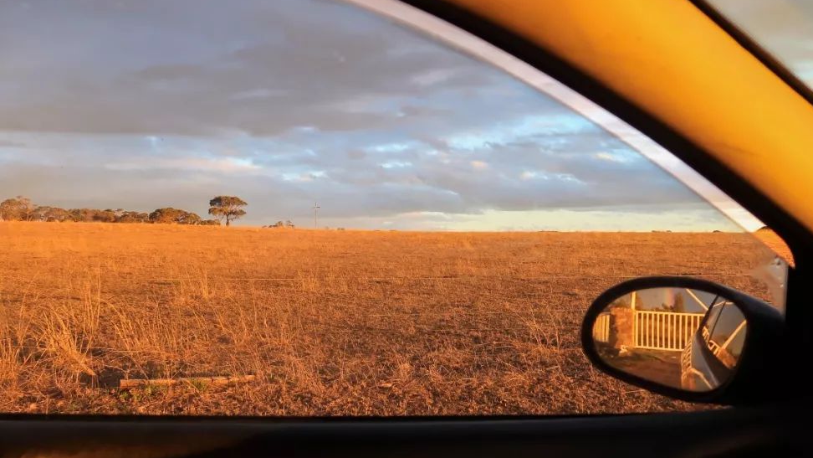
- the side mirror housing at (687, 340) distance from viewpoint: 1.003 m
